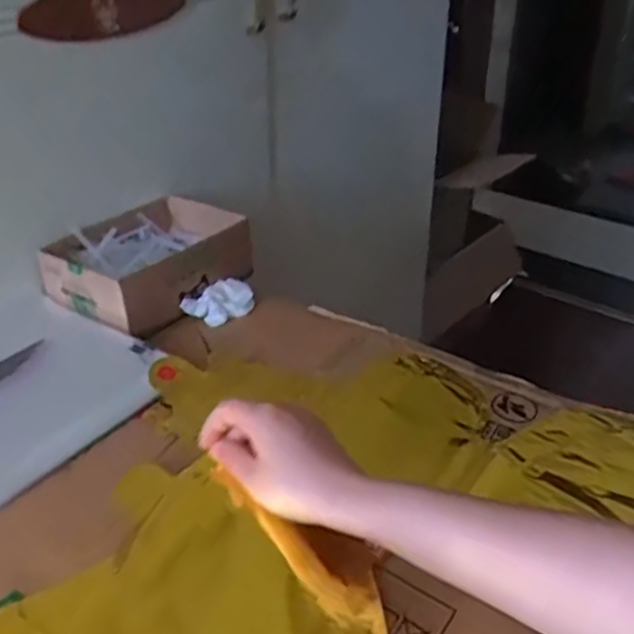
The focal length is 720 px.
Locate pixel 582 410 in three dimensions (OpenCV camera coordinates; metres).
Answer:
(0.223, 0.079, 0.608)

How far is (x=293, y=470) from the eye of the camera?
1.395 feet

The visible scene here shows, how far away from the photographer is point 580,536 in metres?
0.381

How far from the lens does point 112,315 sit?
0.685 m

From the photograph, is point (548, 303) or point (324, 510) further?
point (548, 303)

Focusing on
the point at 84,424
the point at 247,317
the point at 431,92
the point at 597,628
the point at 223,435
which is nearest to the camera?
the point at 597,628

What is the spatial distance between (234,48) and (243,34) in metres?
0.030

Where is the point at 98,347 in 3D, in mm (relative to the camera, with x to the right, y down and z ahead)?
(-202, 29, 665)

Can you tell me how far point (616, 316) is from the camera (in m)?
2.489

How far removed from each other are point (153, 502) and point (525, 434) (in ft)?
0.954

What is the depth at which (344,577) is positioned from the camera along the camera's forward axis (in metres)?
0.460

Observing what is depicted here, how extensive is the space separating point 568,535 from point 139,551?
0.260 m

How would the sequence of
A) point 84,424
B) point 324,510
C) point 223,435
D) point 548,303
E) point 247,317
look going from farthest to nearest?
point 548,303
point 247,317
point 84,424
point 223,435
point 324,510

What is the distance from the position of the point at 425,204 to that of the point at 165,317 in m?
0.934

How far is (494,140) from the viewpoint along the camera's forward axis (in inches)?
96.88

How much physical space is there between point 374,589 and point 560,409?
253 mm

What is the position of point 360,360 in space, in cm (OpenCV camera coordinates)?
(4.2, 4.2, 70.1)

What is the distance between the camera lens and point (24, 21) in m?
0.665

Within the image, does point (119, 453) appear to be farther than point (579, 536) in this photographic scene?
Yes

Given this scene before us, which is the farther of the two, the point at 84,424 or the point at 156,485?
the point at 84,424

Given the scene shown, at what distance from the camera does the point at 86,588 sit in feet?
1.447

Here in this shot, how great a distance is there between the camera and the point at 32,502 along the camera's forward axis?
20.43 inches

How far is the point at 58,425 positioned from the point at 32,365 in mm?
82
